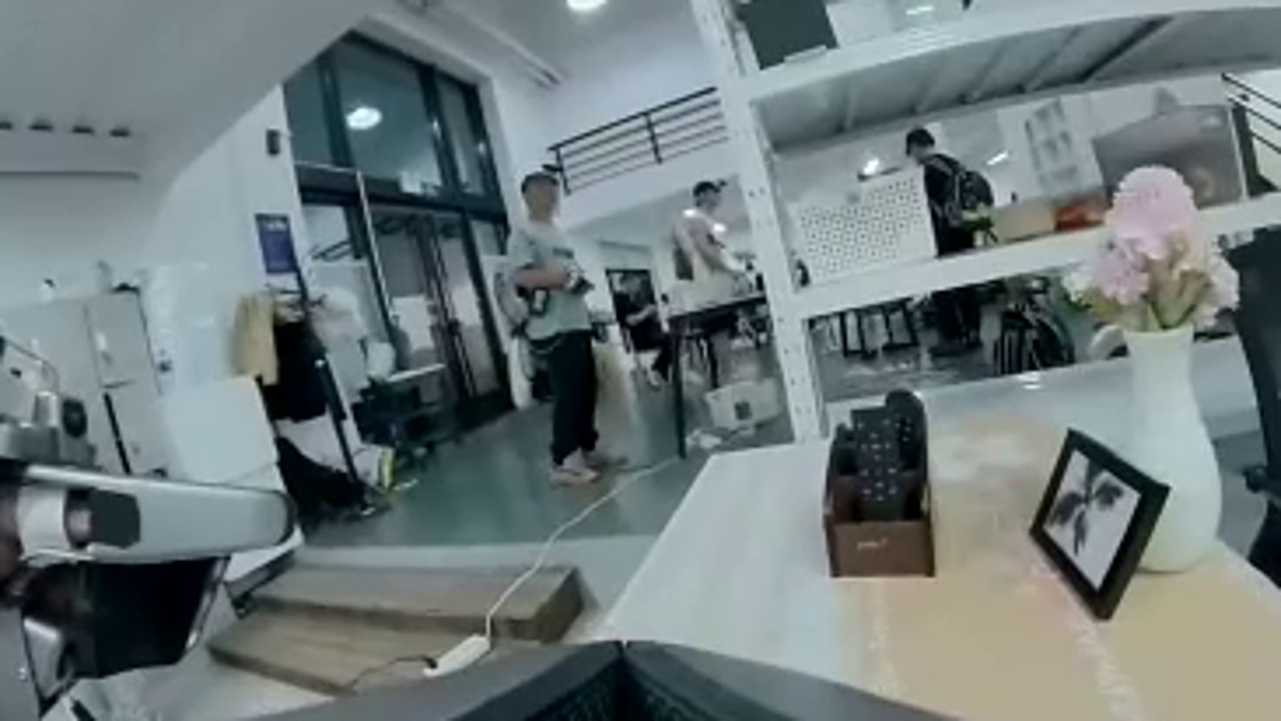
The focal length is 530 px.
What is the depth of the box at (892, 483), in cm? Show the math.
Real span ≈ 10.1 cm
Opposite edges: (827, 483), (929, 483)
Apparent span = 929 − 827 = 102 px
Distance from the camera = focal length × real span ÷ apparent span = 530 × 10.1 ÷ 102 = 52.5 cm
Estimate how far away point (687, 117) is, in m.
6.010
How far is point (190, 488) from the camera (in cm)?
16.4
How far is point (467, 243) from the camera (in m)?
5.389
